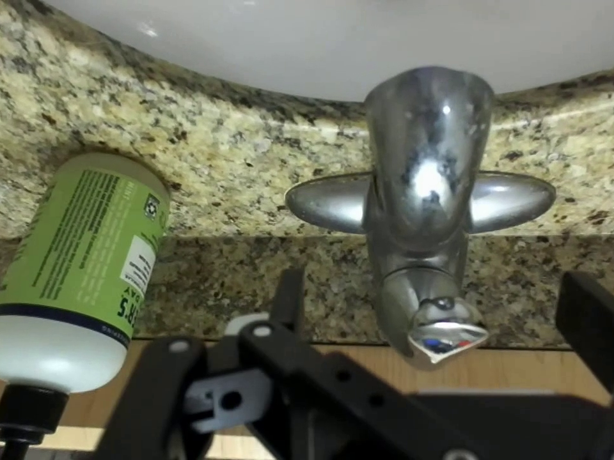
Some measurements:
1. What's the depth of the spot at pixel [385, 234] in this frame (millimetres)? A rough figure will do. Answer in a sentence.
In camera coordinates, the spot at pixel [385, 234] has a depth of 244 mm.
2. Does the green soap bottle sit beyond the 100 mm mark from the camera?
yes
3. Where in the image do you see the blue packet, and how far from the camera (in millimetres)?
I don't see any blue packet in this image.
